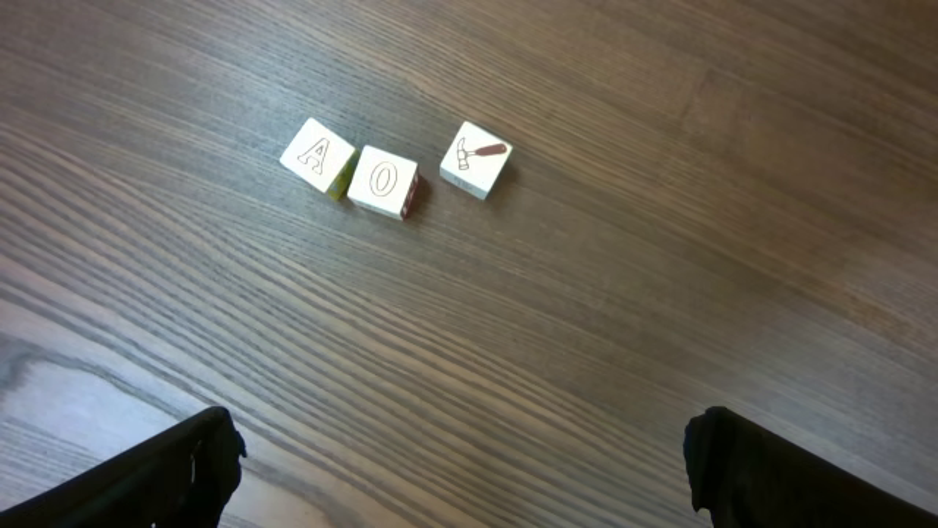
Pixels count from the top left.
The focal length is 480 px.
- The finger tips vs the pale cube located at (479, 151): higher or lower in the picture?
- lower
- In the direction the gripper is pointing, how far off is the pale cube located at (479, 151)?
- 0.188 meters
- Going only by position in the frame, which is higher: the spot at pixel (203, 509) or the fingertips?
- the fingertips
